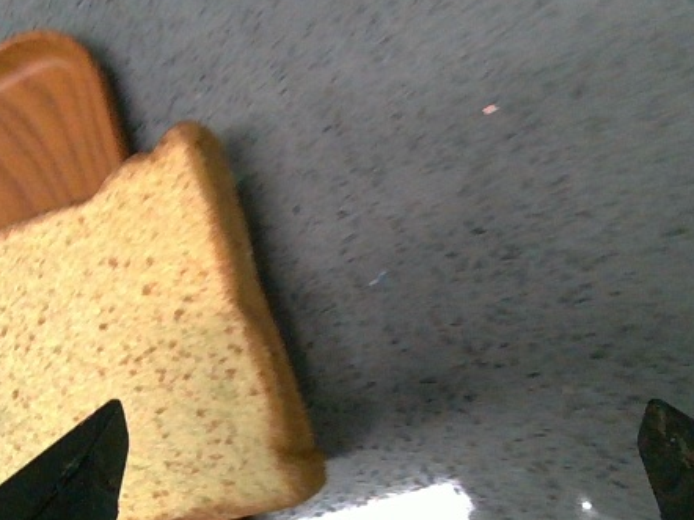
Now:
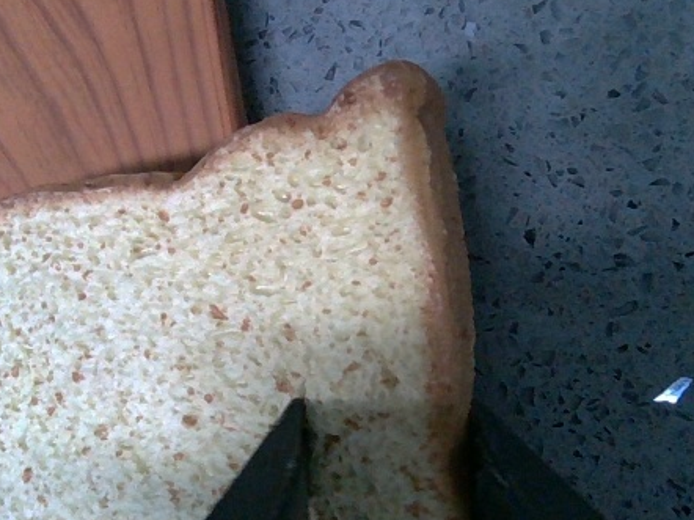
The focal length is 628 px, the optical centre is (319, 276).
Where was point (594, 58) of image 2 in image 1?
[314, 113]
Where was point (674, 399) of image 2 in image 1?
[379, 282]
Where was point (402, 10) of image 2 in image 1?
[215, 101]
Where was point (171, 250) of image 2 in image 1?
[86, 236]
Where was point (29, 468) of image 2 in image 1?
[16, 390]
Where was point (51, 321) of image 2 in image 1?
[23, 295]
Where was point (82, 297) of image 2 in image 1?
[40, 276]
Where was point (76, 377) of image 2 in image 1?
[40, 322]
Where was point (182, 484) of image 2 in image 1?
[105, 364]
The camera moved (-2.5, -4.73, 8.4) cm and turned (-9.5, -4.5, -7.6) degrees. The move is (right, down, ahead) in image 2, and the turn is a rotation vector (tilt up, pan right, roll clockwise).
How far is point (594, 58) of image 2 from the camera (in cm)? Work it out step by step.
In image 1: (314, 113)
Lens distortion: small
Without the rotation = (314, 113) rotated by (9.5, 4.5, 7.6) degrees = (395, -1)
Shift in x = 395 − 594 = -199 px
Pixels from centre = 395 − 319 = 76 px
Depth = (focal length × move right − pixels from centre × move ahead) ÷ shift = (628 × (-2.5) − 76 × 8.4) ÷ (-199) = (-1570 − 638.4) ÷ (-199) = -2208.4 ÷ (-199) = 11.1 cm
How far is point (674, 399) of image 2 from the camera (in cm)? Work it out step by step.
In image 1: (379, 282)
Lens distortion: small
Without the rotation = (379, 282) rotated by (9.5, 4.5, 7.6) degrees = (436, 188)
Shift in x = 436 − 674 = -238 px
Pixels from centre = 436 − 319 = 117 px
Depth = (focal length × move right − pixels from centre × move ahead) ÷ shift = (628 × (-2.5) − 117 × 8.4) ÷ (-238) = (-1570 − 982.8) ÷ (-238) = -2552.8 ÷ (-238) = 10.7 cm
